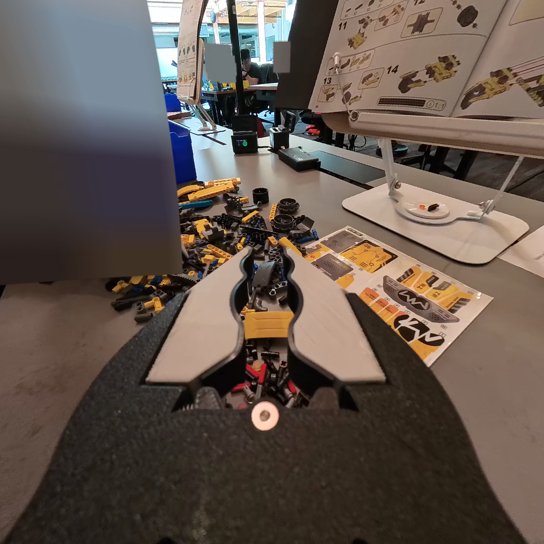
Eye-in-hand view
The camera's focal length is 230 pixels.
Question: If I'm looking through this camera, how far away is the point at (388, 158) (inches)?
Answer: 13.9 inches

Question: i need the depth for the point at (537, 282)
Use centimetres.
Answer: 24.9 centimetres

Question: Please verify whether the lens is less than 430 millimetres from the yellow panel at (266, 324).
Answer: yes

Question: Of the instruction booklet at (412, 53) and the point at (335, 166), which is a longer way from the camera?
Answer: the point at (335, 166)

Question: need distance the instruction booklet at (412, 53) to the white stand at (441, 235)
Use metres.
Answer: 0.214 metres

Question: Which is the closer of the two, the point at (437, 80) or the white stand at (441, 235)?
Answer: the point at (437, 80)

